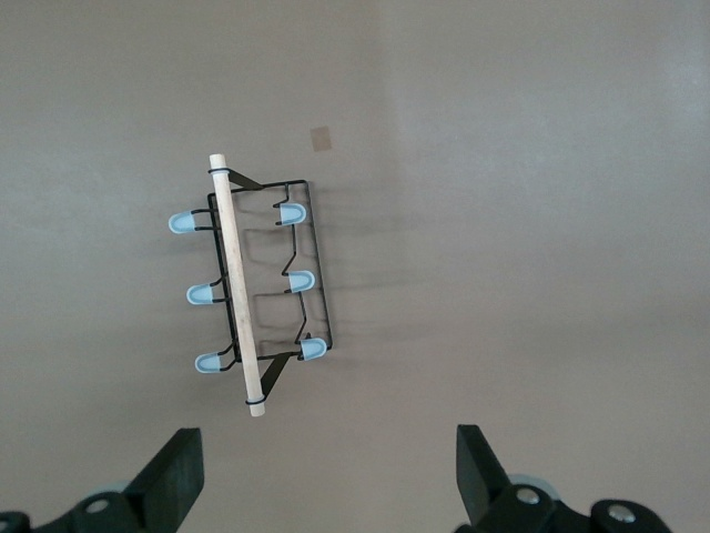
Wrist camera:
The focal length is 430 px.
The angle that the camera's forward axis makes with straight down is 5 deg.
